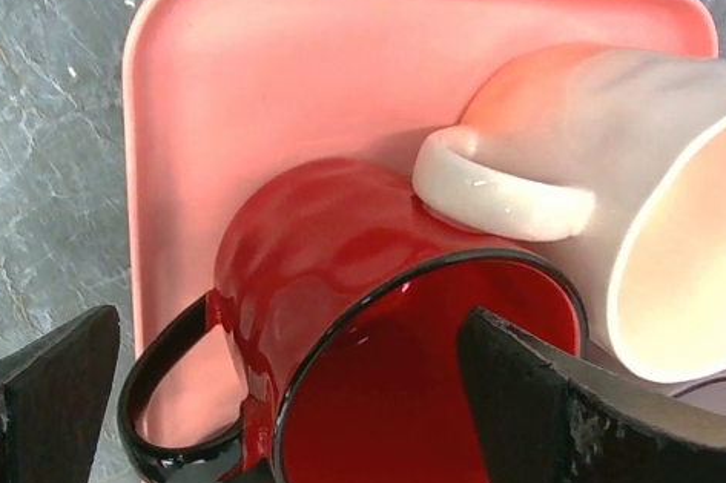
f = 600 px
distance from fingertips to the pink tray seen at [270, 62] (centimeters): 8.3
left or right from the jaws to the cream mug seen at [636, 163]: right
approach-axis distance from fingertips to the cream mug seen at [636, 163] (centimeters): 2.5
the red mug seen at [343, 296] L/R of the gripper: right
